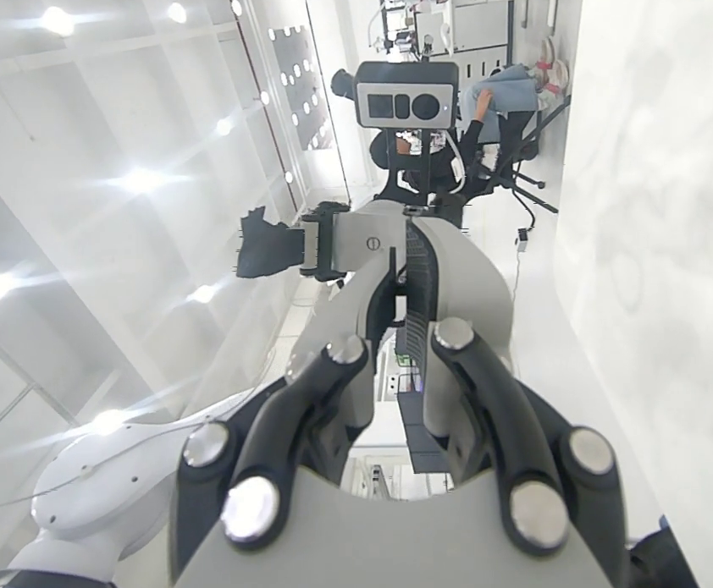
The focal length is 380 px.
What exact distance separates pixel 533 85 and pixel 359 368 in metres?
2.383

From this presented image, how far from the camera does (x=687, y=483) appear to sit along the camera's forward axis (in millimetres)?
226

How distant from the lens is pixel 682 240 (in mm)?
195

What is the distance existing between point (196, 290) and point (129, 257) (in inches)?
36.70

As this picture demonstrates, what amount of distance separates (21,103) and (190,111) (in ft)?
5.479

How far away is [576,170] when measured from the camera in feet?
1.108

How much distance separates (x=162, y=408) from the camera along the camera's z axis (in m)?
4.866

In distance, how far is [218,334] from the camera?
552.5 cm

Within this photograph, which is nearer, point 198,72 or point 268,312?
point 198,72

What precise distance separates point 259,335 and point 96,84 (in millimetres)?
3735

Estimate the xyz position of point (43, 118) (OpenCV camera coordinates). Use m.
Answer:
(-2.811, -1.631, 3.592)

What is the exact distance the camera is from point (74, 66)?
3729mm

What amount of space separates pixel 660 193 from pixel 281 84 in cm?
684.2

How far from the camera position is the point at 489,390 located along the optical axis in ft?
0.256

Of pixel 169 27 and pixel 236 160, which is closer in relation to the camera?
pixel 169 27

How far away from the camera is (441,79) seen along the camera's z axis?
21.1cm

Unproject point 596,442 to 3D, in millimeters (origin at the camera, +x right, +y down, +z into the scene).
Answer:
(47, 28, 72)

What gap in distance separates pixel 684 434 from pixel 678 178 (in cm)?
15.4

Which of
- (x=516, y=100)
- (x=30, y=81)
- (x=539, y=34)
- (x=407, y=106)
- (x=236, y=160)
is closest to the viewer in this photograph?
(x=407, y=106)

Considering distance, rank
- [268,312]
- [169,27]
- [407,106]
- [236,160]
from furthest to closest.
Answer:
[268,312] > [236,160] > [169,27] > [407,106]

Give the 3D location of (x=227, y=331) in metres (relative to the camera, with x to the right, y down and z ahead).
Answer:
(-1.763, 0.472, 5.650)

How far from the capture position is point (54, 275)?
3.874 m

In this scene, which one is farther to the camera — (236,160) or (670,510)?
(236,160)
